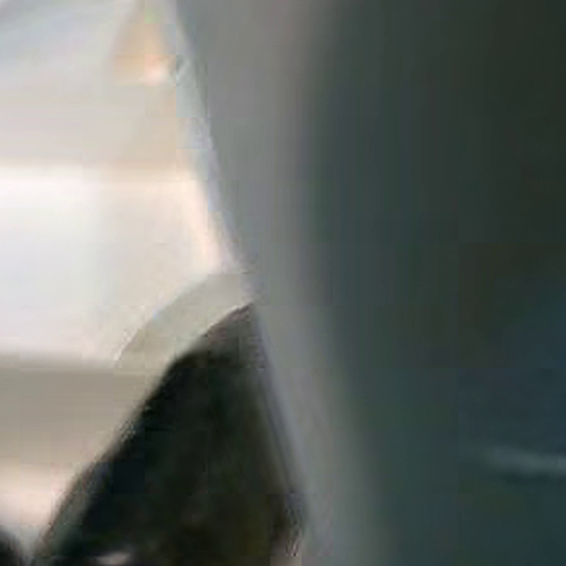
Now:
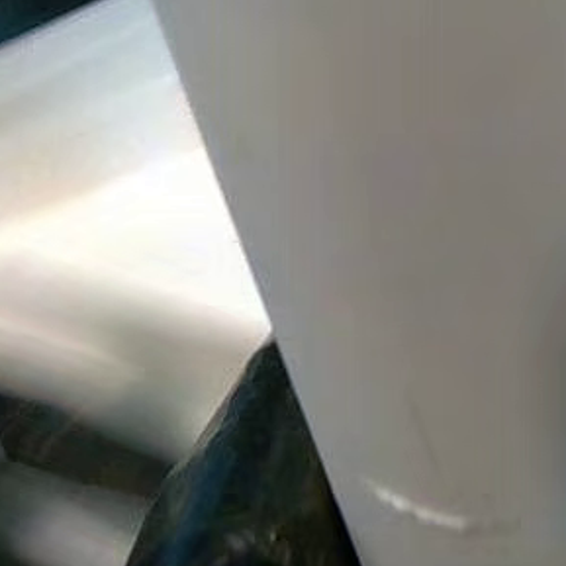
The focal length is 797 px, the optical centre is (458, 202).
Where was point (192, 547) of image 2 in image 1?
on the gripper
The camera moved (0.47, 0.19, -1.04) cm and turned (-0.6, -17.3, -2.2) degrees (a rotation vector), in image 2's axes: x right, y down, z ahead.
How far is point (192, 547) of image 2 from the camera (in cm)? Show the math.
Same point in image 1: it moves with the camera, so can't triangulate
Estimated depth: about 5.6 cm
